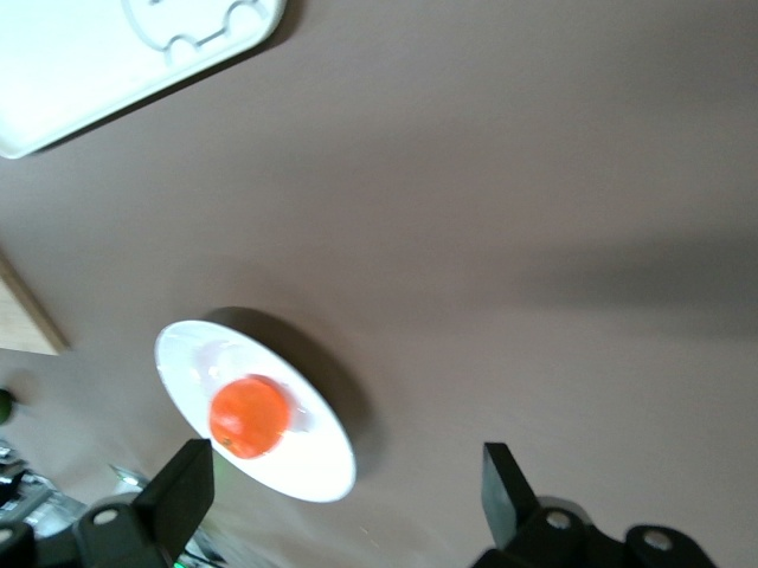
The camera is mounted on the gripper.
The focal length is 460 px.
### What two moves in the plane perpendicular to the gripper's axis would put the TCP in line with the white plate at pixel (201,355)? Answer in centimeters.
left: 16.1 cm, then down: 4.0 cm

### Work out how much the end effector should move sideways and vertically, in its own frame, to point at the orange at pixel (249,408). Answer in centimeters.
left: 10.5 cm, then down: 7.7 cm

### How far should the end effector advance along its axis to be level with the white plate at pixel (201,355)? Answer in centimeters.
~27.8 cm

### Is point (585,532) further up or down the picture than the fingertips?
down

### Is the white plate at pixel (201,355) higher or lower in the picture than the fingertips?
higher

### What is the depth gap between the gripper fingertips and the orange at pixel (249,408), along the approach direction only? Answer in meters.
~0.236 m

